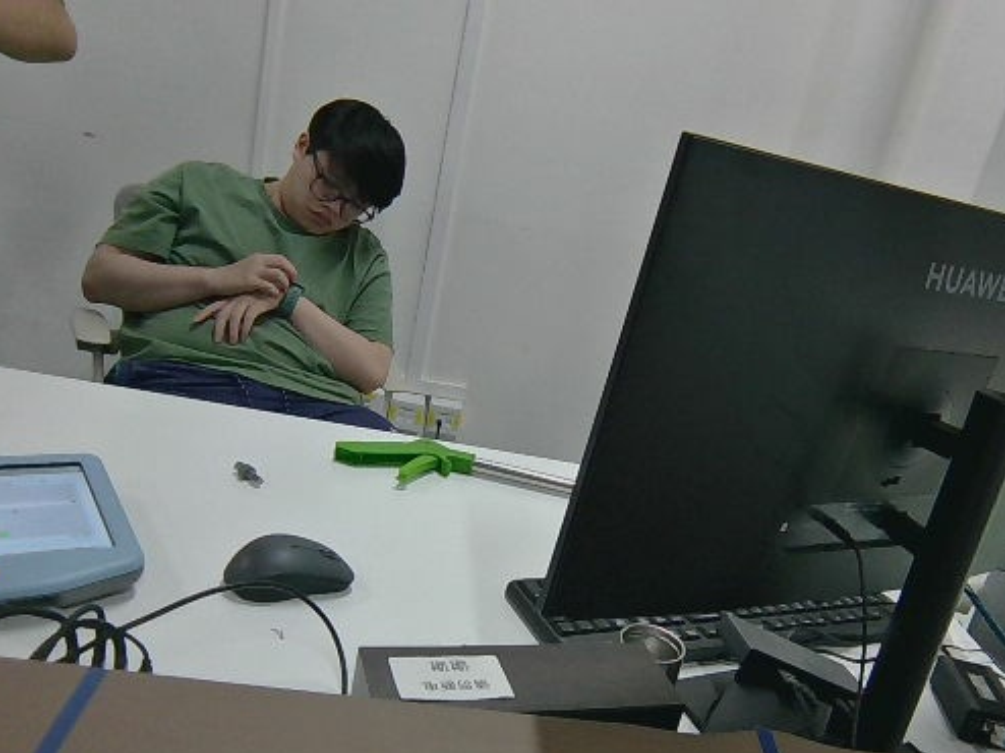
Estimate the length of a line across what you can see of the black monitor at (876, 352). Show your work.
True span: about 31.1 cm
Endpoints: (801, 598), (926, 193)
Span in the image = sqrt((926 - 801)^2 + (598 - 193)^2) = 424 px
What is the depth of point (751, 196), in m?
0.529
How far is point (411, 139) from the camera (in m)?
2.206
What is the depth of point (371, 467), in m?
1.098
